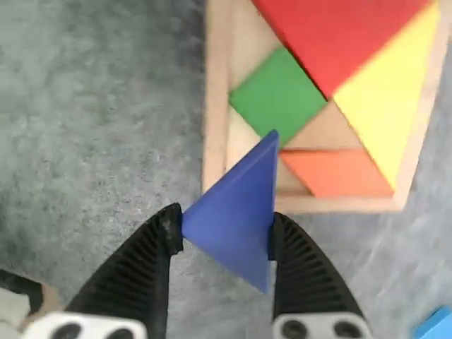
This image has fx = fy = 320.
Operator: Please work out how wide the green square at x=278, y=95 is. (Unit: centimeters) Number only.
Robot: 3.6
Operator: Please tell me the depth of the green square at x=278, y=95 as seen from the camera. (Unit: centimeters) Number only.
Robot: 15.6
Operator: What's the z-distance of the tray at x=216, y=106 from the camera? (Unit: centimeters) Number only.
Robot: 15.2
